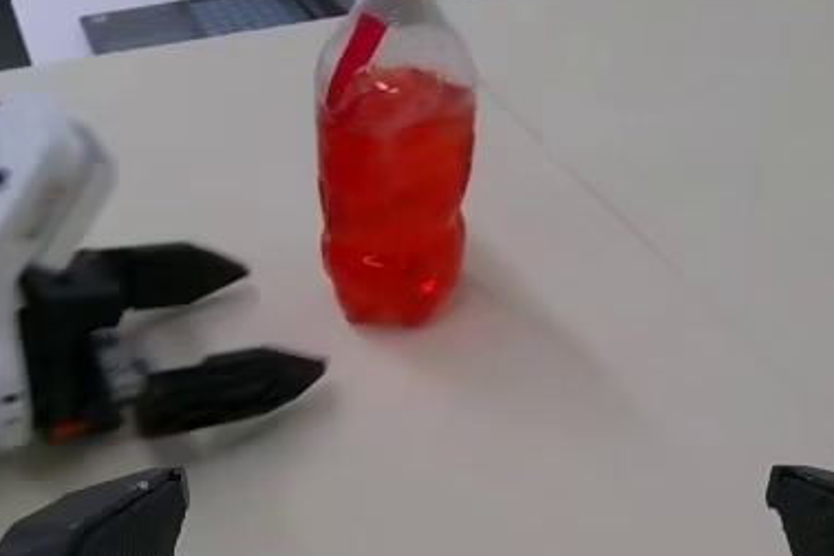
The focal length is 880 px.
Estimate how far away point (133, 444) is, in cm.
33.9
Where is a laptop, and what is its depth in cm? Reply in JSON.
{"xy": [212, 12], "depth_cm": 94.3}
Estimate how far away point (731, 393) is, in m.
0.359
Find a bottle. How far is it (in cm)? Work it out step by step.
Location: (398, 78)
Opposite edges: (318, 118), (475, 118)
Span in the image = 475 - 318 = 157 px
Real span ≈ 6.0 cm
Depth = focal length · real span / span in the image = 880 · 6.0 / 157 = 33.6 cm
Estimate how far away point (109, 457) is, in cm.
33.5
